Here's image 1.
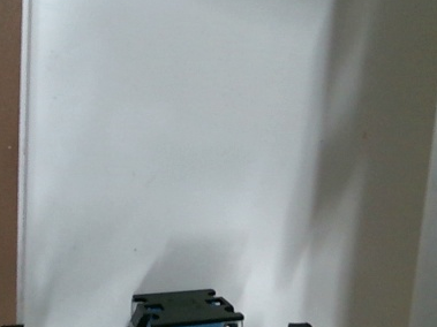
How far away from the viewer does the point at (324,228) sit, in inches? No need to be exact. 7 inches
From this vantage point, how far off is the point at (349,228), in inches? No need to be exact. 8 inches
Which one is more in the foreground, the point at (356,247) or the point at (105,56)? The point at (105,56)
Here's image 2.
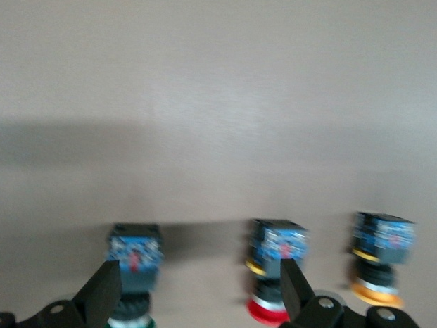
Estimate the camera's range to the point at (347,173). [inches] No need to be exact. 10 inches
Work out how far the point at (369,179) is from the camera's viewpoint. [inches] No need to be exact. 10 inches
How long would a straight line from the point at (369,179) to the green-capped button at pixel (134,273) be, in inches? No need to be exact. 8 inches
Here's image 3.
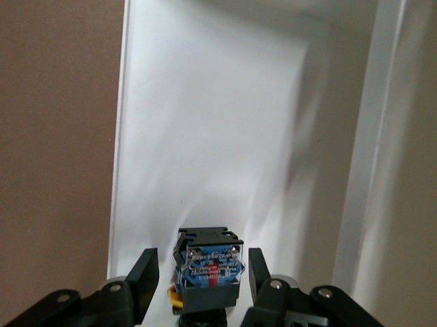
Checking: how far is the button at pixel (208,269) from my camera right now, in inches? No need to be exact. 6 inches
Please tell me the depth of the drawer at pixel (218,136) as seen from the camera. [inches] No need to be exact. 7 inches
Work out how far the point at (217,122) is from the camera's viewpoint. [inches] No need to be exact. 6 inches
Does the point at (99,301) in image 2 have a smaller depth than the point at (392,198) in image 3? Yep
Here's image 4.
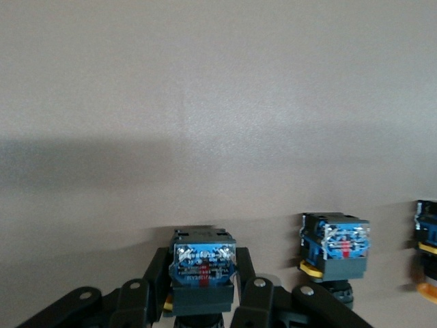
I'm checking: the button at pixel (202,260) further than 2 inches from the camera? Yep
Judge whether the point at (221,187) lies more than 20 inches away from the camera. Nope
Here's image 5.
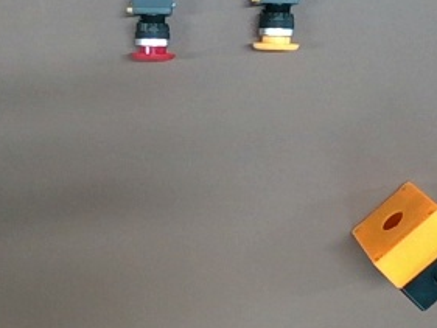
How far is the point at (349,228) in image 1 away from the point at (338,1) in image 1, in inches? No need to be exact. 4 inches
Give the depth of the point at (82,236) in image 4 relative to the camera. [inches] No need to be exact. 6 inches
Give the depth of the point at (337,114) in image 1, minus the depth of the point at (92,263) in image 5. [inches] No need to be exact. -15 inches
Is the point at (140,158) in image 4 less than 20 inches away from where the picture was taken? Yep
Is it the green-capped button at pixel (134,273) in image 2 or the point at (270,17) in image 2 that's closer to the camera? The green-capped button at pixel (134,273) in image 2
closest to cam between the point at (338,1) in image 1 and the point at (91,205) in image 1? The point at (91,205) in image 1
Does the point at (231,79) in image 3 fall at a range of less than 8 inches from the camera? Yep
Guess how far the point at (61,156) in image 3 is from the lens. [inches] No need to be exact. 8 inches
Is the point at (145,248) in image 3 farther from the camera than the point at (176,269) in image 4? Yep
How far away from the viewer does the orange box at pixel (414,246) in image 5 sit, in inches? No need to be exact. 20 inches
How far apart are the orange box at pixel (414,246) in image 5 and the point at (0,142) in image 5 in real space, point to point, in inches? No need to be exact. 15 inches
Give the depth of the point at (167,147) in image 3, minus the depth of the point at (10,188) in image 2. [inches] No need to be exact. -1 inch
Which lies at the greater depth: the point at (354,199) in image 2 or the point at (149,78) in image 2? The point at (354,199) in image 2
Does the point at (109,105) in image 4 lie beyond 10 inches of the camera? Nope
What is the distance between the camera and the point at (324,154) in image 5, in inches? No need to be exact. 22 inches
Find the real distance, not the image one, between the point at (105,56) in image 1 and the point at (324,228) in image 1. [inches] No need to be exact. 4 inches
